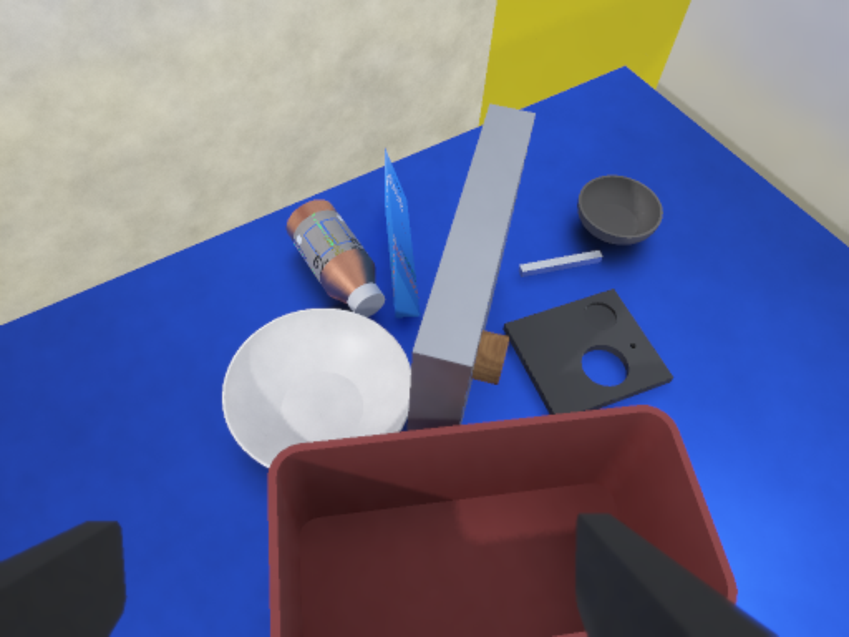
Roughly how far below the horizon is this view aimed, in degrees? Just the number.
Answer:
56
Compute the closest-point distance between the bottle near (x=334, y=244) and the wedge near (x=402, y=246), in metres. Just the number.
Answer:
0.009
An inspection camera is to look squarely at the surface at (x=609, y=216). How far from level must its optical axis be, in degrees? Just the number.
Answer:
90
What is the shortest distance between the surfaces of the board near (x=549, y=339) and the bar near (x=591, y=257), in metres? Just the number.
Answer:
0.038
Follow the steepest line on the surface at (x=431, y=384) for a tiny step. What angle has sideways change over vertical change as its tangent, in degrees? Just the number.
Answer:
0
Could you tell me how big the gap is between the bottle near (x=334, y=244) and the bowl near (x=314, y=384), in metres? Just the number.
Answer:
0.012
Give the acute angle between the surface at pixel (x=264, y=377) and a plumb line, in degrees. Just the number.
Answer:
54
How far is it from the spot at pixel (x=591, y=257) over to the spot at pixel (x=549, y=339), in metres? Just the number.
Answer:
0.106
